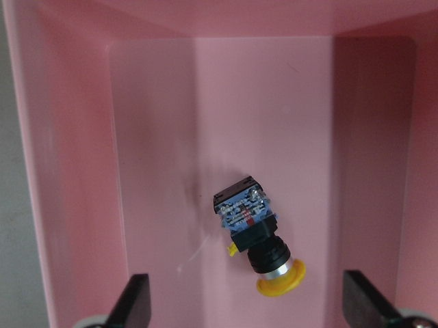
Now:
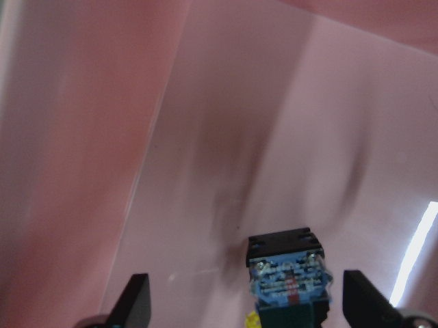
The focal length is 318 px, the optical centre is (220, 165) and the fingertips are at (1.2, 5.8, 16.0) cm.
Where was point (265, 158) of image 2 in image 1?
[200, 144]
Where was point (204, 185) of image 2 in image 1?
[167, 178]
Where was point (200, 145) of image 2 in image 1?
[153, 152]
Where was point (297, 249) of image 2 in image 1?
[242, 189]
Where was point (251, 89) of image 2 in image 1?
[172, 101]
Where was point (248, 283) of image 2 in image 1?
[220, 224]
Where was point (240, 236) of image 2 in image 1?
[204, 200]
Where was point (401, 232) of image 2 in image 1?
[306, 157]
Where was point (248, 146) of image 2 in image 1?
[185, 140]
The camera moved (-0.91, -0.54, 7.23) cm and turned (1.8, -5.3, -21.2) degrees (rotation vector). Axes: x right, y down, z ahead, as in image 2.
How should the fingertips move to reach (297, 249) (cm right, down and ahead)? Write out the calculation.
Same point in image 1: (242, 189)
Lens distortion: small
Corrected for the turn = (242, 189) rotated by (-1.8, 5.3, 21.2) degrees = (259, 211)
Parallax in x = 259 - 297 = -38 px
Pixels from centre = 259 - 220 = 39 px
Depth = (focal length * move right - pixels from centre * move ahead) / parallax = (318 * (-0.91) - 39 * 7.23) / (-38) = (-289.38 - 281.97) / (-38) = -571.35 / (-38) = 15.0 cm
Right of the camera = (x - centre x) * depth / focal length = (297 - 220) * 15.0 / 318 = 3.6 cm
Down from the camera = (y - centre y) * depth / focal length = (249 - 165) * 15.0 / 318 = 4.0 cm
Offset = (right, down, depth) - fingertips = (3.6, 4.0, 15.0) - (1.2, 5.8, 16.0) = (2.4, -1.8, -1.0) cm
Between the fingers? no
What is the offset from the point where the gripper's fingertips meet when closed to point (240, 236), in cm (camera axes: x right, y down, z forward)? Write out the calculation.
Same point in image 1: (204, 200)
Lens distortion: small
Corrected for the turn = (204, 200) rotated by (-1.8, 5.3, 21.2) degrees = (219, 207)
Parallax in y = 207 - 236 = -29 px
Pixels from centre = 207 - 165 = 42 px
Depth = (focal length * move down - pixels from centre * move ahead) / parallax = (318 * (-0.54) - 42 * 7.23) / (-29) = (-171.72 - 303.66) / (-29) = -475.38 / (-29) = 16.4 cm
Right of the camera = (x - centre x) * depth / focal length = (240 - 220) * 16.4 / 318 = 1.0 cm
Down from the camera = (y - centre y) * depth / focal length = (236 - 165) * 16.4 / 318 = 3.7 cm
Offset = (right, down, depth) - fingertips = (1.0, 3.7, 16.4) - (1.2, 5.8, 16.0) = (-0.2, -2.1, 0.4) cm
Between the fingers? no
